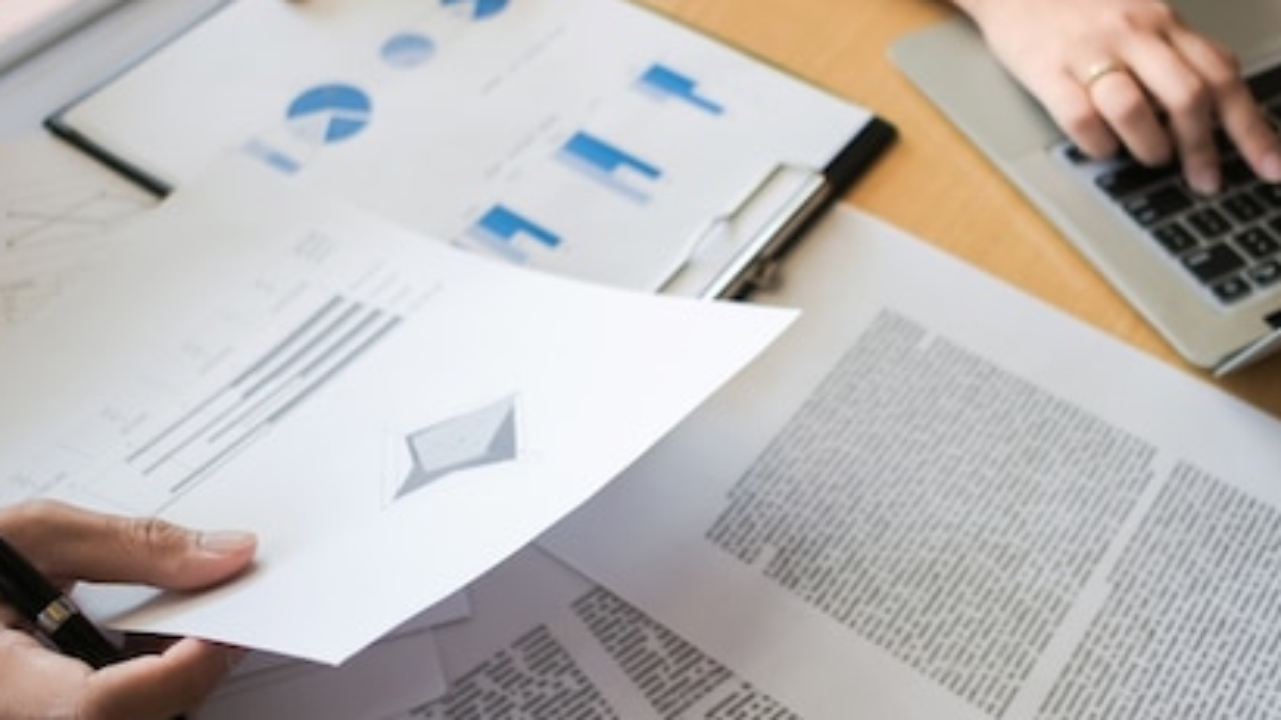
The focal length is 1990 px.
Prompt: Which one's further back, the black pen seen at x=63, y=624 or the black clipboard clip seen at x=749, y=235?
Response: black clipboard clip

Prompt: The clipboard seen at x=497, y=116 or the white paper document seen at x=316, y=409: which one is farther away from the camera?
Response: clipboard

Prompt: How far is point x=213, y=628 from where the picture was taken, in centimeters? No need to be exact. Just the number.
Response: 58

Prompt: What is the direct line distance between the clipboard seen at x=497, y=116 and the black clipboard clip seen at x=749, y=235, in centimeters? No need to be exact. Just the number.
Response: 11

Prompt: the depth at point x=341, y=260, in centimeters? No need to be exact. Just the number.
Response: 68

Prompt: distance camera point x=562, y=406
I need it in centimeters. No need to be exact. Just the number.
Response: 62

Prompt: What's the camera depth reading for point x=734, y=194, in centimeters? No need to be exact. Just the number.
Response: 72

